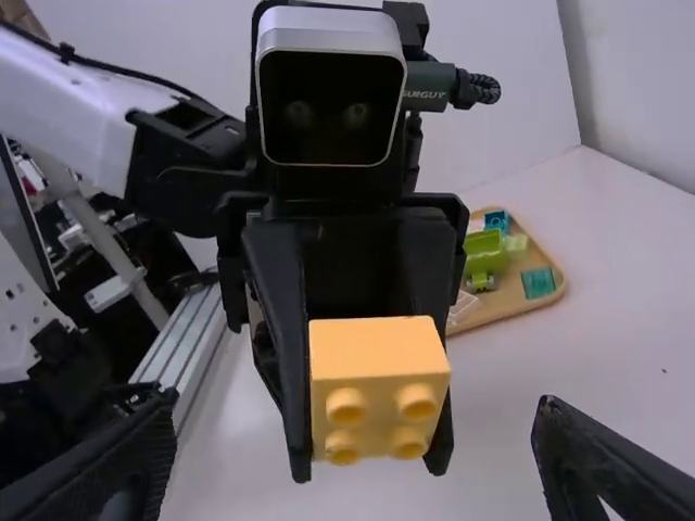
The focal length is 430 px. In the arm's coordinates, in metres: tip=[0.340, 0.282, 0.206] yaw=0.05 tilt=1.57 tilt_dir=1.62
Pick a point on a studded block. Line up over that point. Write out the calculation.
Studded block: at (379, 385)
Where the gripper would land: (351, 421)
Offset right in the picture ~ 0.008 m
Offset up in the picture ~ 0.005 m
Picture right, in the arm's axes = (cos(yaw), sin(yaw)) = (cos(0.05), sin(0.05)) = (0.999, 0.050)
Picture up, in the arm's axes = (-sin(yaw), cos(yaw)) = (-0.050, 0.999)
Move = offset right * picture right + offset up * picture up = 0.008 * (0.999, 0.050) + 0.005 * (-0.050, 0.999) = (0.008, 0.005) m
Target = tip + move = (0.340, 0.282) + (0.008, 0.005) = (0.348, 0.287) m
Length of the move = sqrt(0.008**2 + 0.005**2) = 0.009 m
Lined up already (within 0.02 m)? 0.009 < 0.02, so yes
